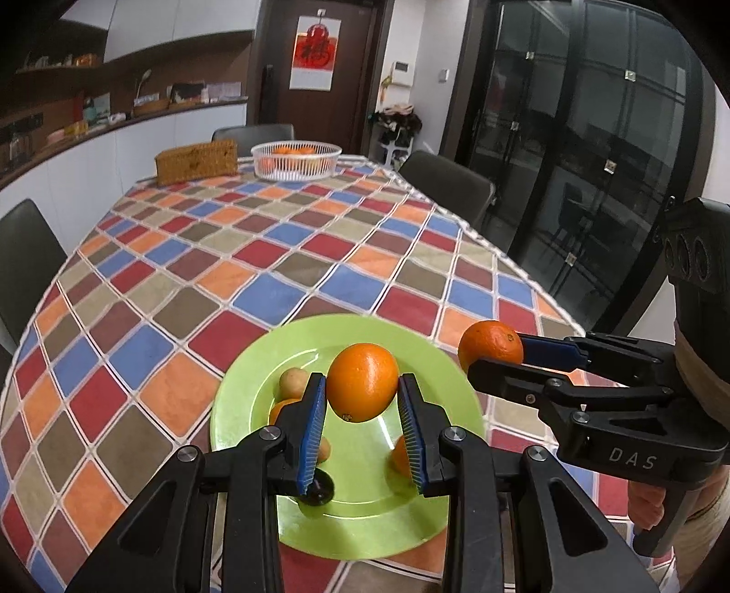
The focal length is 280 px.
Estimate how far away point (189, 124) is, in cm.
118.2
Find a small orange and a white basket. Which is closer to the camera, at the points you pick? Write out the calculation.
Small orange: pixel (363, 373), depth ≈ 10.4 cm
White basket: pixel (269, 165), depth ≈ 65.6 cm
Depths: 10.4 < 65.6
Closer to the camera: small orange
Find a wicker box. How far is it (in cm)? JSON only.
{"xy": [209, 159], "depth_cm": 62.9}
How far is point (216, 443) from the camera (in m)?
0.166
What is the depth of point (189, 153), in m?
0.589
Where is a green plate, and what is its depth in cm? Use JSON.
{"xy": [376, 515], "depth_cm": 15.3}
